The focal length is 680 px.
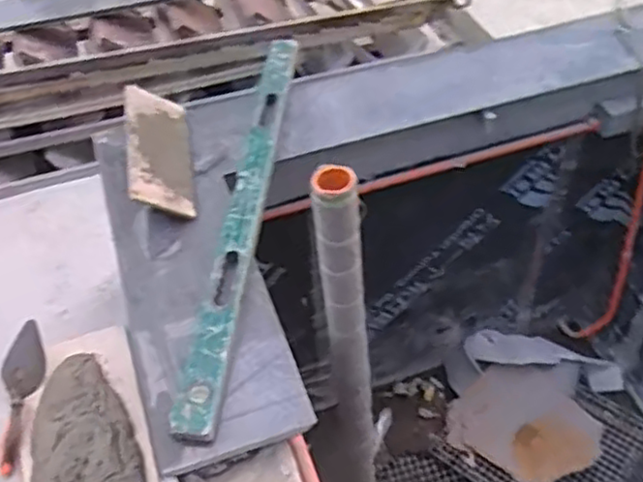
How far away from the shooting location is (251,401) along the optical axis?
3.214 ft

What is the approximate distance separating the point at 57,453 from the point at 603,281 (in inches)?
68.48

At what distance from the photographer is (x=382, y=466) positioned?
6.967ft

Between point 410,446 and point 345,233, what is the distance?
1.333 metres

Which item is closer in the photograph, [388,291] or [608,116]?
[608,116]

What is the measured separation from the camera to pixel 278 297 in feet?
5.882

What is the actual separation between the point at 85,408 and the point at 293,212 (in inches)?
24.35

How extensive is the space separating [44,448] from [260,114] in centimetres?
82.5

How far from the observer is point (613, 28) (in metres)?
1.648

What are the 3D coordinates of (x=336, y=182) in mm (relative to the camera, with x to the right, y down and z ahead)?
(21, -84, 968)

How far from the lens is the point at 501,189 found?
178.5 centimetres

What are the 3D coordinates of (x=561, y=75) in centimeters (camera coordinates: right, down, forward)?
(55.2, -38.2, 156.1)

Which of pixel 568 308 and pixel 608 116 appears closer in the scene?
pixel 608 116

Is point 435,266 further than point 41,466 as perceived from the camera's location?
Yes

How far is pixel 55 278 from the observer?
1.844m

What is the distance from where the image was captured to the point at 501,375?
7.378ft

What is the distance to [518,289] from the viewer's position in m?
2.181

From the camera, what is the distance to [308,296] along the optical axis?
1.812 meters

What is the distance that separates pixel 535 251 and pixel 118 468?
52.52 inches

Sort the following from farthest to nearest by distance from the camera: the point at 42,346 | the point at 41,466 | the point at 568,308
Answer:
the point at 568,308 → the point at 42,346 → the point at 41,466

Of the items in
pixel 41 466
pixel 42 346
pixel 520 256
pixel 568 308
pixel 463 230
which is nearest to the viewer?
pixel 41 466

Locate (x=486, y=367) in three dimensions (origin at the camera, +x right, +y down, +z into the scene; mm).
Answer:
(552, 422, 2267)

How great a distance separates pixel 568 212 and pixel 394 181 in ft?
2.205
